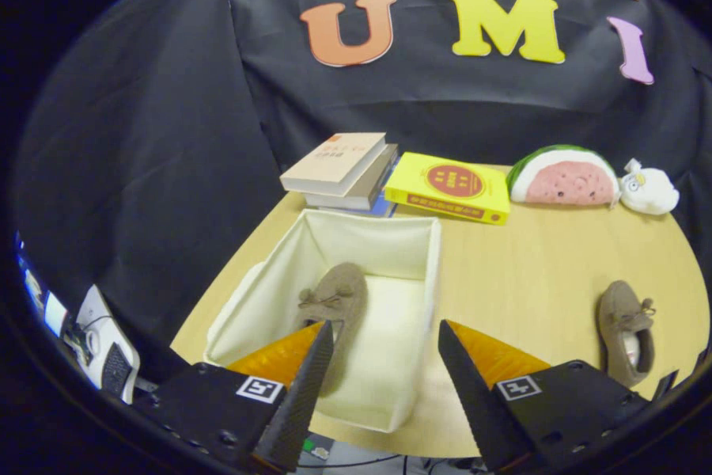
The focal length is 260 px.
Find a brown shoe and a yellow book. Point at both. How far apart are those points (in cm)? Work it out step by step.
Brown shoe: at (335, 303), depth ≈ 30.9 cm
Yellow book: at (447, 186), depth ≈ 53.5 cm
Gap across the image ≈ 27.7 cm
Depth gap = 53.5 − 30.9 = 22.6 cm
Distance = √(gap across the image² + depth gap²) = √(27.7² + 22.6²) = 35.7 cm
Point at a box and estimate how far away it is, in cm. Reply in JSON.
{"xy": [391, 245], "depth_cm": 33.0}
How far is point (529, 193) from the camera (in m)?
0.525
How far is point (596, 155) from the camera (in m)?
0.455
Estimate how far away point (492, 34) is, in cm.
53.4
